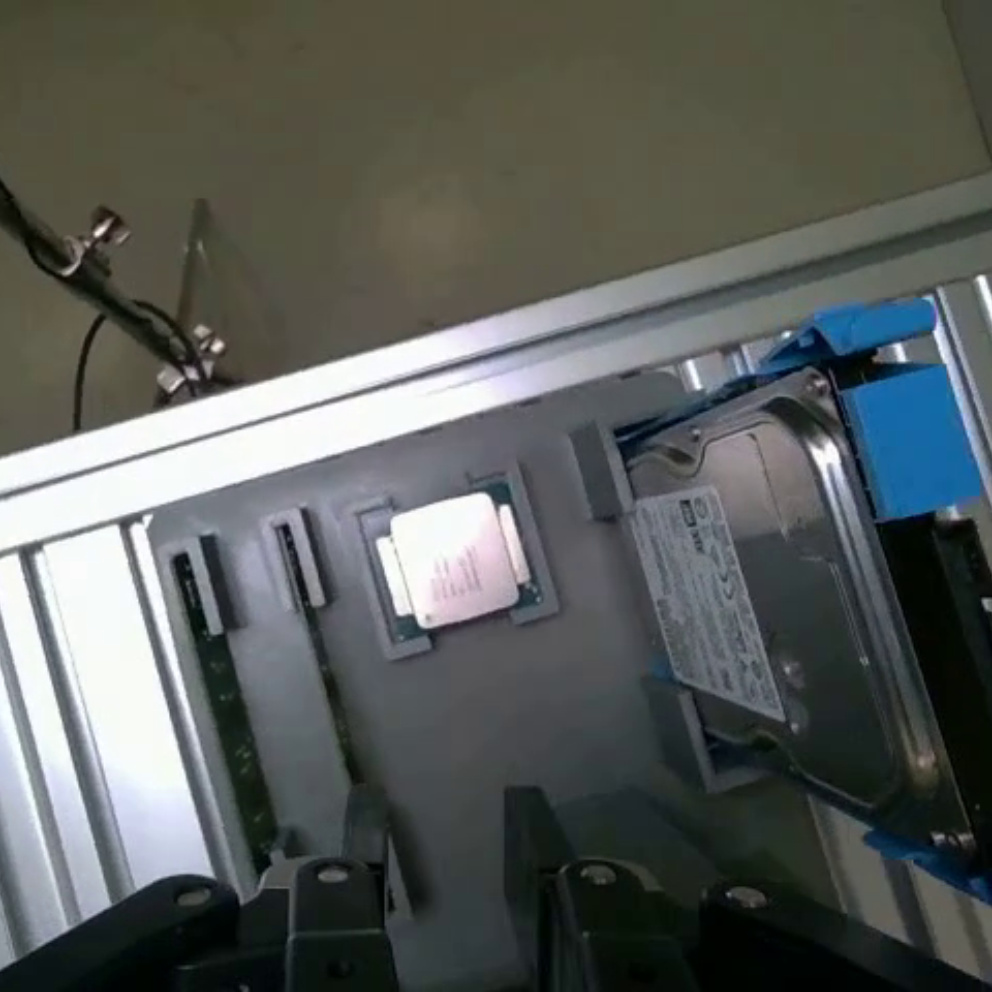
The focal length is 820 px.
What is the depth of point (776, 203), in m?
1.19
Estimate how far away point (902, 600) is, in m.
0.15
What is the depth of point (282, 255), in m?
1.19
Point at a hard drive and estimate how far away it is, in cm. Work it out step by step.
Pixel: (790, 629)
Endpoints: (763, 385), (885, 829)
Size in the image = sqrt((885 - 763)**2 + (829 - 385)**2) = 460 px
Physical size ~ 9.8 cm
Distance = focal length * physical size / size in the image = 820 * 9.8 / 460 = 17.5 cm
